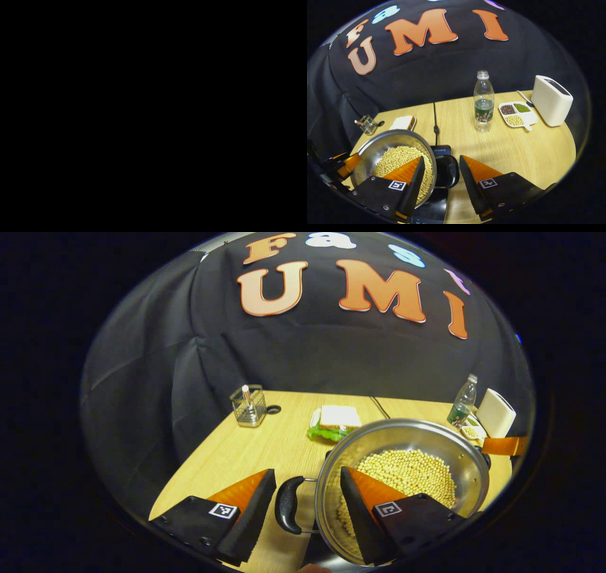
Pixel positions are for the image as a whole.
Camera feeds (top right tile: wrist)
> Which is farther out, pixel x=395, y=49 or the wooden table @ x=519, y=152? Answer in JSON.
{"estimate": "pixel x=395, y=49"}
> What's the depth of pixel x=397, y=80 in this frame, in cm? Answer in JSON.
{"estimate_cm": 46.5}
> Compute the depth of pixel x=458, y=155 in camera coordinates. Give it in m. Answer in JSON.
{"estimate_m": 0.227}
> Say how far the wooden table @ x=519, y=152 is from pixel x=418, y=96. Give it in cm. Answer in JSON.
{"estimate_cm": 56.6}
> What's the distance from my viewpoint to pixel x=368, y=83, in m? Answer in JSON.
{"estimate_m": 0.410}
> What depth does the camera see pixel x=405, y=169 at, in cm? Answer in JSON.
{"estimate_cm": 8.5}
